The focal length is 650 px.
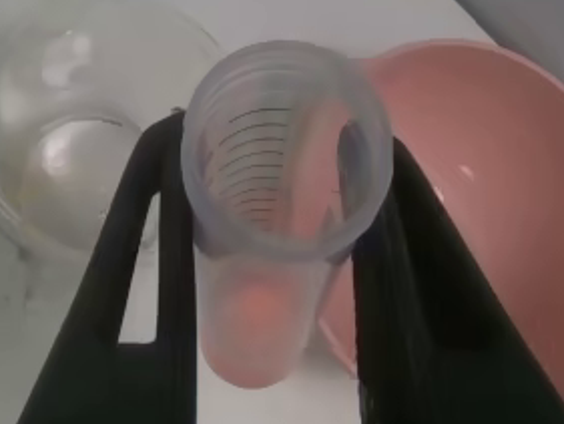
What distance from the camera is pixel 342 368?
0.303 meters

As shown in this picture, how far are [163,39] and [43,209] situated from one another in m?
0.097

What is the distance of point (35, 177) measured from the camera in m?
0.266

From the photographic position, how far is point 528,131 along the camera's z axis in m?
0.295

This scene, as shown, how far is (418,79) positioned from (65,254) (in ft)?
0.539

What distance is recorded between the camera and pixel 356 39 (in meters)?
0.334

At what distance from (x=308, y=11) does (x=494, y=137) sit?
109 mm

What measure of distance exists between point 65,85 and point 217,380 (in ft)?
0.473

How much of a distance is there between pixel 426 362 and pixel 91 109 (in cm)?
23.2

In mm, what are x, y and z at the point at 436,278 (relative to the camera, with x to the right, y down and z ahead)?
(21, 9, 92)

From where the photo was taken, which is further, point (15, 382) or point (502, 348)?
point (15, 382)

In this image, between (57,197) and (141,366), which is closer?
(141,366)

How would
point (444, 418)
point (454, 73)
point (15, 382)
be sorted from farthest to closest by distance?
1. point (454, 73)
2. point (15, 382)
3. point (444, 418)

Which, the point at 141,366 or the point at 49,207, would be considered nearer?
the point at 141,366

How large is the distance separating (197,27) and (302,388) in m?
0.172

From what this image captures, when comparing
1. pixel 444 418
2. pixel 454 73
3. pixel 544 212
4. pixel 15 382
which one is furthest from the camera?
pixel 544 212

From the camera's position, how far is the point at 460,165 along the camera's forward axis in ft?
1.021

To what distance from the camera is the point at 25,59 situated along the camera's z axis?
0.272 metres

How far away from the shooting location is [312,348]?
298mm

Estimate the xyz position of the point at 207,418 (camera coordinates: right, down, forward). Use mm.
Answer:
(-32, 87, 278)

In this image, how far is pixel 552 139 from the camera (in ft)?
0.955

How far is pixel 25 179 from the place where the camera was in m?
0.265

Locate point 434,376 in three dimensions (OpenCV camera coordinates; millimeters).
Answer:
(17, 19, 79)
